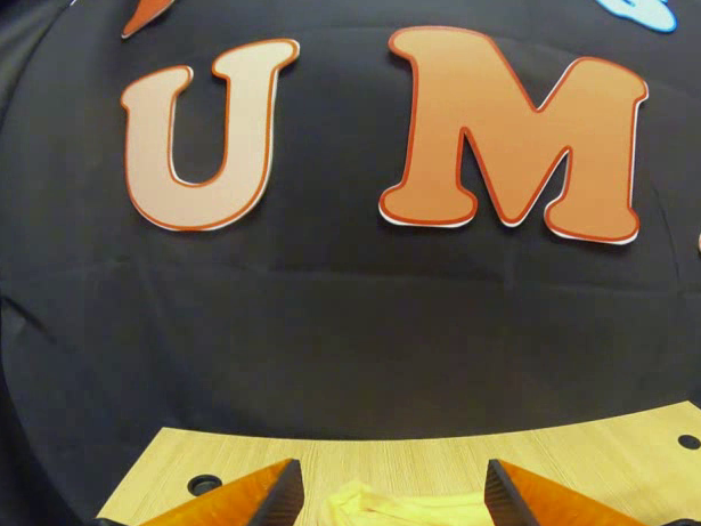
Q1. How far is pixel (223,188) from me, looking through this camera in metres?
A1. 0.484 m

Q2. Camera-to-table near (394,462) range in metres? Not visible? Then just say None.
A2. 0.478 m

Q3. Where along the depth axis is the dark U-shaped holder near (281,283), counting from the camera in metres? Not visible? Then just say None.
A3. None

